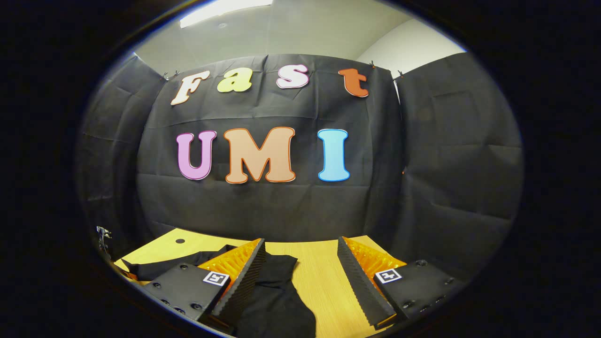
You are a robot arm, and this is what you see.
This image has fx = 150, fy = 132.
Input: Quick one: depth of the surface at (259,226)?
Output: Estimated at 73.3 centimeters.
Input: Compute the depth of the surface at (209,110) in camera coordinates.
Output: It's 67.7 centimeters away.
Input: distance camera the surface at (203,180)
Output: Looks like 69.7 centimeters.
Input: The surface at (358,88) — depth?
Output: Around 74.2 centimeters.
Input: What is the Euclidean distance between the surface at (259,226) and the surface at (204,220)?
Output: They're about 31.8 centimeters apart.
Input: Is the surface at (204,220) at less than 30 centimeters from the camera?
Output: Nope.
